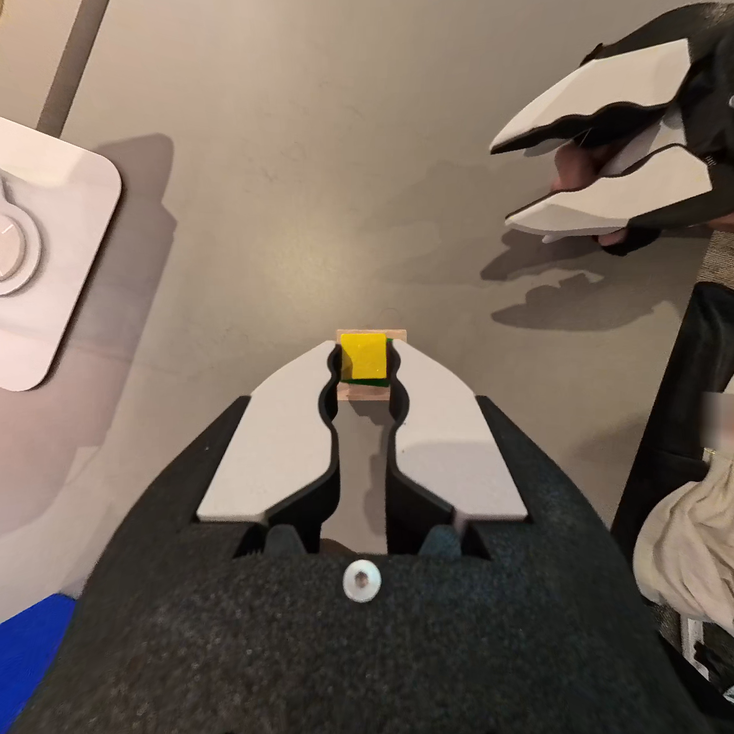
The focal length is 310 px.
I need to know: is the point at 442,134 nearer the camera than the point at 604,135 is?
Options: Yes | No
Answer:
No
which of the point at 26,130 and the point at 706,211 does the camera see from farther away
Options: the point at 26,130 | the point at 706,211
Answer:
the point at 26,130
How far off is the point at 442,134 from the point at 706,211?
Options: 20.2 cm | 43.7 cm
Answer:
20.2 cm
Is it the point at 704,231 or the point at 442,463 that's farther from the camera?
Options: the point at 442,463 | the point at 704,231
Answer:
the point at 704,231
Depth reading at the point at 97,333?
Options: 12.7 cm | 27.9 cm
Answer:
27.9 cm
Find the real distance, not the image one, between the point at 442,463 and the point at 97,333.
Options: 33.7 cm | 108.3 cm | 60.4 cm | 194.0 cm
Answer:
33.7 cm
